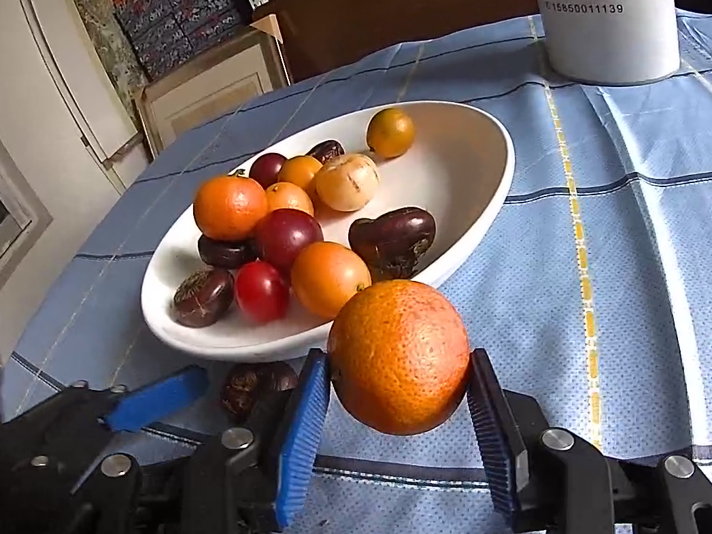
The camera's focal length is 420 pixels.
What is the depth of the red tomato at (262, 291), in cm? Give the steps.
True size: about 3.2 cm
Edge pixels: (262, 261), (262, 323)
Apparent size = 323 - 261 = 62 px
Distance from the camera = focal length * true size / apparent size = 420 * 3.2 / 62 = 21.7 cm
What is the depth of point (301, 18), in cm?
107.3
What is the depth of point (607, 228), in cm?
20.6
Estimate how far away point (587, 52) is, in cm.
31.4
